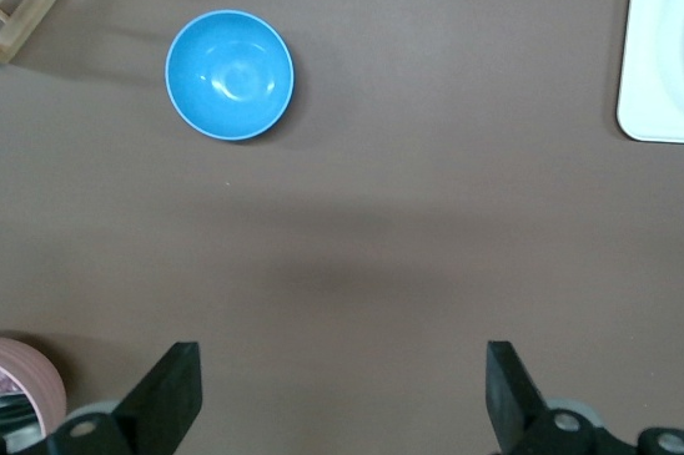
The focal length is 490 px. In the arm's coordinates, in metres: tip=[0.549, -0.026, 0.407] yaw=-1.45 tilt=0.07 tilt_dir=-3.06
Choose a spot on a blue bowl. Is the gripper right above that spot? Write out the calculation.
Blue bowl: at (229, 62)
Spot straight below the gripper: (368, 167)
Offset right in the picture ≈ -0.152 m
Offset up in the picture ≈ 0.122 m
Picture right, in the arm's axes = (cos(yaw), sin(yaw)) = (cos(-1.45), sin(-1.45)) = (0.121, -0.993)
Picture up, in the arm's axes = (-sin(yaw), cos(yaw)) = (0.993, 0.121)
Move = offset right × picture right + offset up × picture up = -0.152 × (0.121, -0.993) + 0.122 × (0.993, 0.121) = (0.103, 0.166) m
Target = tip + move = (0.549, -0.026) + (0.103, 0.166) = (0.652, 0.140) m
Distance to move = √(0.103² + 0.166²) = 0.195 m
Lined up (within 0.02 m)? 0.195 ≥ 0.02, so no
